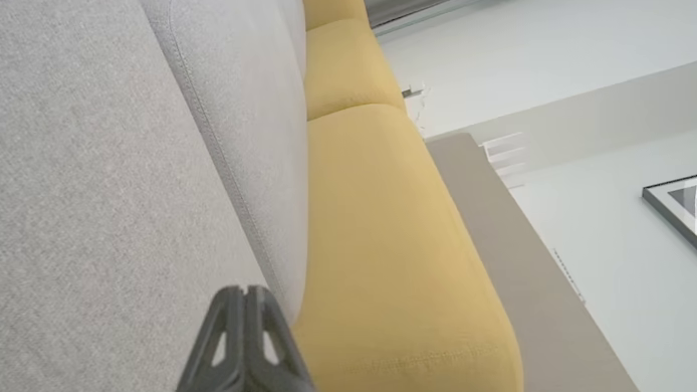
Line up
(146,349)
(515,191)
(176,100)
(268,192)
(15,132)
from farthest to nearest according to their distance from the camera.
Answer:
(515,191) > (268,192) > (176,100) > (146,349) > (15,132)

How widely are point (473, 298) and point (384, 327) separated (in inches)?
6.57

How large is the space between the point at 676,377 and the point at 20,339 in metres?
1.53

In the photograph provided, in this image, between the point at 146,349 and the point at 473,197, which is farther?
the point at 473,197

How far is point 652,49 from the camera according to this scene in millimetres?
2245

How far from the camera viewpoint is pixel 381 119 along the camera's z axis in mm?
1600

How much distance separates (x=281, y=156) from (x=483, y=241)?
33.34 inches

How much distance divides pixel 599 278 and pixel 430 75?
137.1cm

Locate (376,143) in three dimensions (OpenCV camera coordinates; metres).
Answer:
(0.071, -0.144, 1.456)

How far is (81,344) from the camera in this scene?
184 mm

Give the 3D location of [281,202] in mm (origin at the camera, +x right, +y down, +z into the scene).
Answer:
(-104, 10, 770)

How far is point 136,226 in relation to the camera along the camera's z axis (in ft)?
0.83

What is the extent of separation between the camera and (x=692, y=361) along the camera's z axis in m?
1.34

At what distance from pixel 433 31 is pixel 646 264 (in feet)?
6.70

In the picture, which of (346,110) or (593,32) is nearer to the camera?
(346,110)

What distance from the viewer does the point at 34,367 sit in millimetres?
158

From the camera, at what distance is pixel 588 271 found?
1.69m

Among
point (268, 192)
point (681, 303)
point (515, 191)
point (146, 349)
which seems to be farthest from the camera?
point (515, 191)

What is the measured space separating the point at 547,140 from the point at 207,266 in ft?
6.64

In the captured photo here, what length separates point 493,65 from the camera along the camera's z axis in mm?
2555

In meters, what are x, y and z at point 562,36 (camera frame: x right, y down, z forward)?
(0.973, -0.729, 2.625)

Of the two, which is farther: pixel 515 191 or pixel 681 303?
pixel 515 191

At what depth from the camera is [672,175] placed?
1.99m
